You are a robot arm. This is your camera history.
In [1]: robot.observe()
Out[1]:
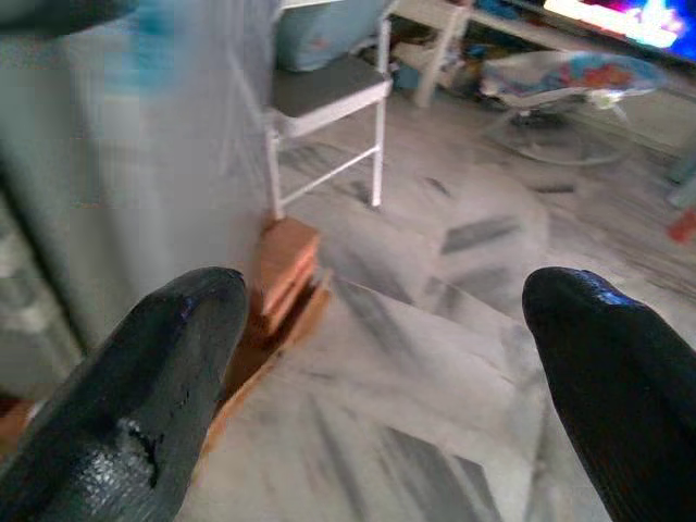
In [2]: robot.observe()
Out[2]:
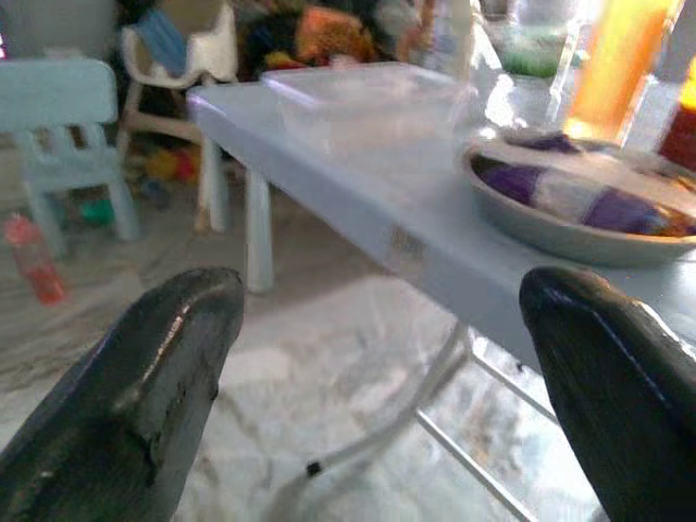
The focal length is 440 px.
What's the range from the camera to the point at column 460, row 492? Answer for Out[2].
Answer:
35.3 in
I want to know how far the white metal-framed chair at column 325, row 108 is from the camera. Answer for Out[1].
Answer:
35.7 in
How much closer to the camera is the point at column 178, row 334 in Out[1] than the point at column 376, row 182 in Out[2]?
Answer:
10.2 in
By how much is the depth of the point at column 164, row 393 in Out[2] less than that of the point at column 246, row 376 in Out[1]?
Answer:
31.4 in
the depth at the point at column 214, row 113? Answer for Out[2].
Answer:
18.7 in
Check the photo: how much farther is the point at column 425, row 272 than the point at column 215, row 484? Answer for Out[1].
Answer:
16.2 in
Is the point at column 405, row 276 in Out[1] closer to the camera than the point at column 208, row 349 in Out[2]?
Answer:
nope
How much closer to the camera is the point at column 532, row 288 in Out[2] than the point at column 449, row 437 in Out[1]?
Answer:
31.0 in
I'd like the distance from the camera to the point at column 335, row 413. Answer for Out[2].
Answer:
40.8 in
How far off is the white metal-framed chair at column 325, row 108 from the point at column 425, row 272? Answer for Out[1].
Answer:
20.3 in
